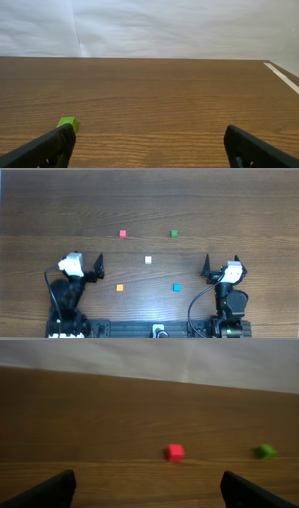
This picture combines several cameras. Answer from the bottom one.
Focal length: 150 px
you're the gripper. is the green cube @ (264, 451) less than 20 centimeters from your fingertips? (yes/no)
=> No.
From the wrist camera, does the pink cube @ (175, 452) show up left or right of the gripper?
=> Right.
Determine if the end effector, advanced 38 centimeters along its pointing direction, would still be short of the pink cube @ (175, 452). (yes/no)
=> No.
